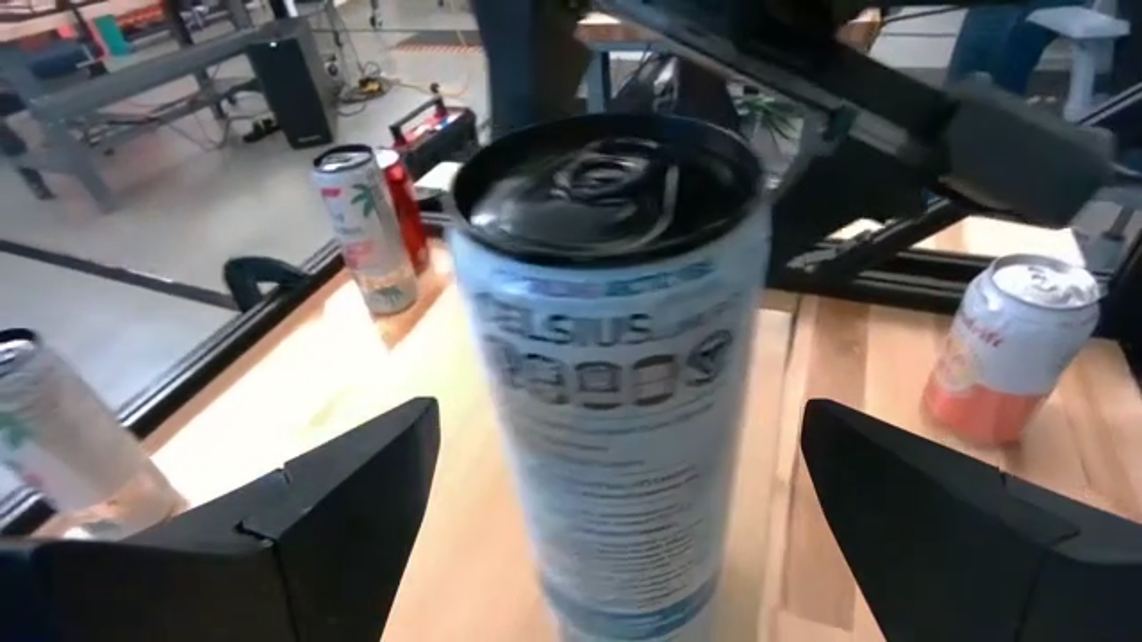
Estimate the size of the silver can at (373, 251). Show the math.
True size ≈ 16.3 cm
Edges: (336, 146), (395, 313)
Apparent size = √((395 - 336)² + (313 - 146)²) = 177 px
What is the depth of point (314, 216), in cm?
262.9
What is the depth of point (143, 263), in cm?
243.2
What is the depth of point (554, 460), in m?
0.141
